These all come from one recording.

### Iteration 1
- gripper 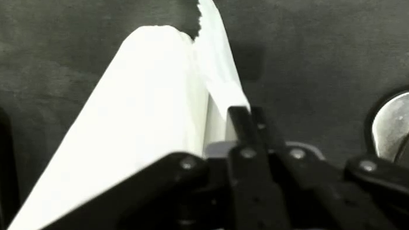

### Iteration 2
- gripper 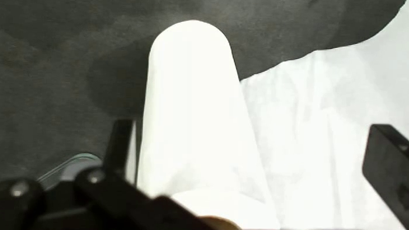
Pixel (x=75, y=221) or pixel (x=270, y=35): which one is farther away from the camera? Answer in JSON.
{"estimate": "pixel (x=270, y=35)"}

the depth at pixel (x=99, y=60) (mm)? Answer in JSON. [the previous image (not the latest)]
{"estimate_mm": 337}

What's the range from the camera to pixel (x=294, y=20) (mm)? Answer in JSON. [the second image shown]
{"estimate_mm": 380}

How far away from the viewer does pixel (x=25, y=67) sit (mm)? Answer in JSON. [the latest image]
{"estimate_mm": 386}

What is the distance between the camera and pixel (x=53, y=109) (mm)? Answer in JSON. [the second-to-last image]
{"estimate_mm": 363}

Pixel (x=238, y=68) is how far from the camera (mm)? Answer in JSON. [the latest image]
{"estimate_mm": 404}

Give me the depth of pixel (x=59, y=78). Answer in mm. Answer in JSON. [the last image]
{"estimate_mm": 394}

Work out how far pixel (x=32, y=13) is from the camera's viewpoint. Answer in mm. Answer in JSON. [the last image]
{"estimate_mm": 358}

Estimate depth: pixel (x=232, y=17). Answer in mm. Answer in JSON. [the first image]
{"estimate_mm": 313}

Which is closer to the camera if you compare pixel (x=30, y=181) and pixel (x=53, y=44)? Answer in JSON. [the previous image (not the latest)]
{"estimate": "pixel (x=53, y=44)"}

